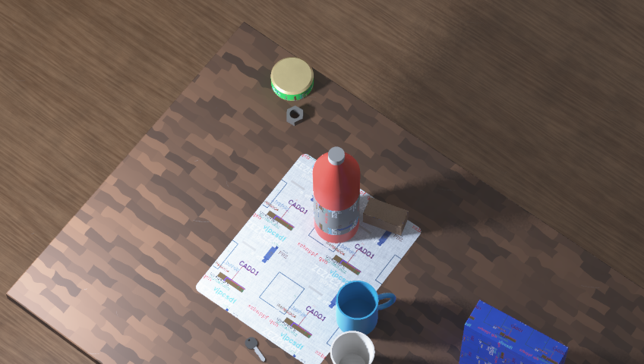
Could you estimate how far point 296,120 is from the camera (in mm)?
4298

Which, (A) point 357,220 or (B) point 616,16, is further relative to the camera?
(B) point 616,16

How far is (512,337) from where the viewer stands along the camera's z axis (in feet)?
12.81

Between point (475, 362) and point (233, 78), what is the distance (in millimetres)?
778

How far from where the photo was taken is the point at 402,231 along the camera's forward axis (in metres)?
4.21

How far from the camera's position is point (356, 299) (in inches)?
163.51

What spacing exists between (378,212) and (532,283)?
32.5cm

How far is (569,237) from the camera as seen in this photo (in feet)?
16.63

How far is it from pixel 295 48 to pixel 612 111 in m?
0.78

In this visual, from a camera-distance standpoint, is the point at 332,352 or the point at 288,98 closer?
the point at 332,352

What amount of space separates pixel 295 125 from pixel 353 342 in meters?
0.49

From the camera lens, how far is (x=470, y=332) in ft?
12.90

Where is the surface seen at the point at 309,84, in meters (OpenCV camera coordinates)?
(-0.025, -0.193, 4.312)

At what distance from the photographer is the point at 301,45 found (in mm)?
5283

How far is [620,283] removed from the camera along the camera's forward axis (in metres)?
4.17

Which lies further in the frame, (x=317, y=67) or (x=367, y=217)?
(x=317, y=67)

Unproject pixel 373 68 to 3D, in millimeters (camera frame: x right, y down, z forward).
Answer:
(124, -274, 5255)
